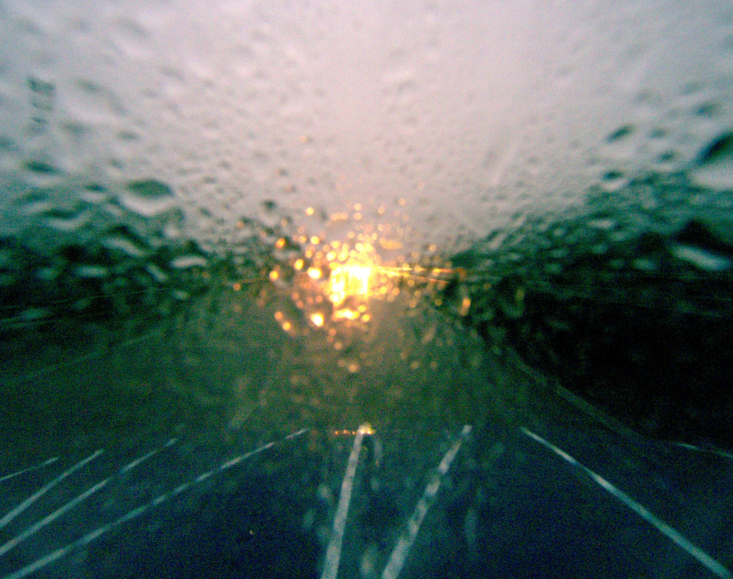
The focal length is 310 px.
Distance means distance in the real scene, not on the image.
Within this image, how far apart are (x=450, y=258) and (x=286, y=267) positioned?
1490 inches

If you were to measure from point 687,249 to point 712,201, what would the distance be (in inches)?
279

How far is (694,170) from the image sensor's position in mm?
26970

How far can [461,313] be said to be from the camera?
9.90 meters

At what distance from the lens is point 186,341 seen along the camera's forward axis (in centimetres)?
739

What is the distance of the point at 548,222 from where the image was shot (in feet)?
116

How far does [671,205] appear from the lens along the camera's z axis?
23.6 metres

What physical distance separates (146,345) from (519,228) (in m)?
39.1

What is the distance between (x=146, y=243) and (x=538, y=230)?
38859 mm

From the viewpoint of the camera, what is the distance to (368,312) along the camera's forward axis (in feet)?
32.3

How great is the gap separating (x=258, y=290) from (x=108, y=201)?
392 inches

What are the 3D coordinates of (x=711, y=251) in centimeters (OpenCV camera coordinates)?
(2099, -233, 1933)

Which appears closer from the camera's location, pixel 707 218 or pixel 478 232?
pixel 707 218

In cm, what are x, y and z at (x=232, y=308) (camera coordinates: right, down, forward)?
(-566, 78, 1324)

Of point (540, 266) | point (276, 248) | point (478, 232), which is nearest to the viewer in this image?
point (540, 266)

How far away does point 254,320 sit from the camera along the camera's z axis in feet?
32.5

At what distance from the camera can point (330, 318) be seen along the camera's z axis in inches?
379

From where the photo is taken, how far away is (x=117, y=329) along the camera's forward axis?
9238mm

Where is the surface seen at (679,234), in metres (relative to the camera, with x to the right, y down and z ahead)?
(20.63, -3.66, 20.80)

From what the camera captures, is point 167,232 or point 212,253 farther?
point 212,253

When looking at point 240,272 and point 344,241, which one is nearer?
point 344,241

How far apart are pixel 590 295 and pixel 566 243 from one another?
108 ft

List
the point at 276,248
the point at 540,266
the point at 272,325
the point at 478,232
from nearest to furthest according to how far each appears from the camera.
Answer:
1. the point at 272,325
2. the point at 540,266
3. the point at 276,248
4. the point at 478,232
